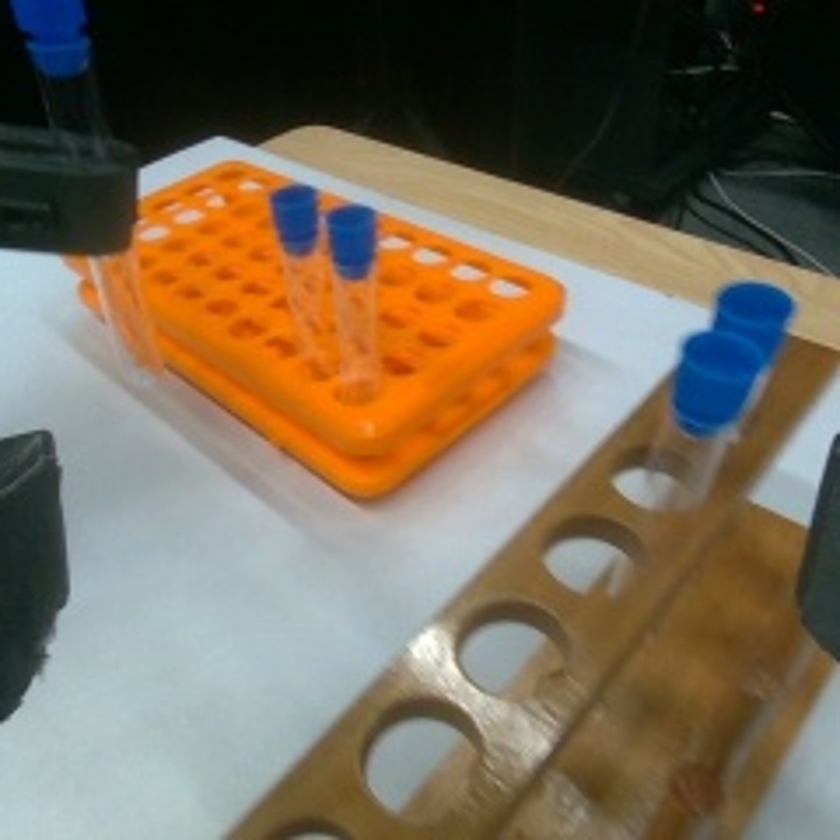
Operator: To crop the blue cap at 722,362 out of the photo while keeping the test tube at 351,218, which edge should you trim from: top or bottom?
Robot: bottom
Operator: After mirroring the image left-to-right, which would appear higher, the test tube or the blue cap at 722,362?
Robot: the test tube
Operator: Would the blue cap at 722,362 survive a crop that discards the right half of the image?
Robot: no
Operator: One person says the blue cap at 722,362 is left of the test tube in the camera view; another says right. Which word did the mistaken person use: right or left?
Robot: left
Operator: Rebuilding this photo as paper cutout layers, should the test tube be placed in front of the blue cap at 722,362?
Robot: no
